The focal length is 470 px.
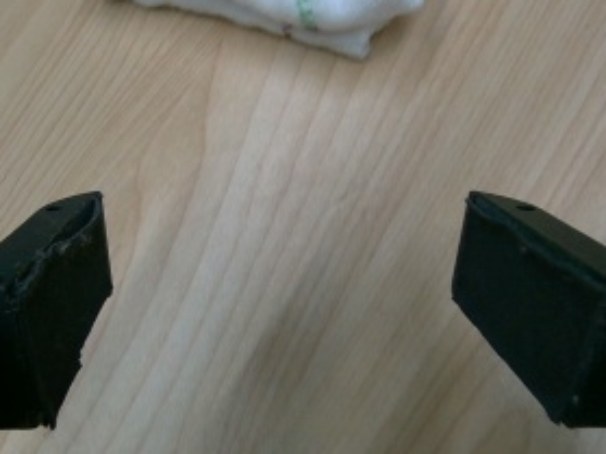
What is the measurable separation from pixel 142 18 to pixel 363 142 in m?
0.108

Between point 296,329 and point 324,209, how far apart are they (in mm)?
36

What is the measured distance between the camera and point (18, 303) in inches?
2.45

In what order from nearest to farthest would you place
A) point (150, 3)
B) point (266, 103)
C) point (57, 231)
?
point (57, 231)
point (266, 103)
point (150, 3)

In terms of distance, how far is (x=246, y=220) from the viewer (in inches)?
5.74

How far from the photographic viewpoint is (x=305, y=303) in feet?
0.439

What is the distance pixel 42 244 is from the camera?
73 mm

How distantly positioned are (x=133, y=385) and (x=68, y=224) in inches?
2.90

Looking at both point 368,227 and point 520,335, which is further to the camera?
point 368,227

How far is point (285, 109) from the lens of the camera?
156 millimetres

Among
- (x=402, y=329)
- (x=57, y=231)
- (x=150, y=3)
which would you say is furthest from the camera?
(x=150, y=3)

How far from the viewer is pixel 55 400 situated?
0.071 m

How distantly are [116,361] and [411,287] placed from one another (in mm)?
90

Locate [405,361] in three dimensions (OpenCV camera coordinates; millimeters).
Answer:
(26, 35, 124)

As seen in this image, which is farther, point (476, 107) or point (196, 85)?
point (196, 85)

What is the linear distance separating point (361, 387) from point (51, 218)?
8.6 centimetres

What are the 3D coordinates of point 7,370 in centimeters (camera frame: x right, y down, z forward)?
(-4.3, 2.1, 6.4)

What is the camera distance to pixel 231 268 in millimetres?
142

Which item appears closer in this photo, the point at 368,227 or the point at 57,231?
the point at 57,231

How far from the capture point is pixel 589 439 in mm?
112

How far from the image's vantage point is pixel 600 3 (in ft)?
0.480

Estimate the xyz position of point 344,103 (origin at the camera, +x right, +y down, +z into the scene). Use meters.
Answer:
(0.013, -0.039, 0.152)

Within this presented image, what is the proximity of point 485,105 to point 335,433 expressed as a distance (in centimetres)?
10.1
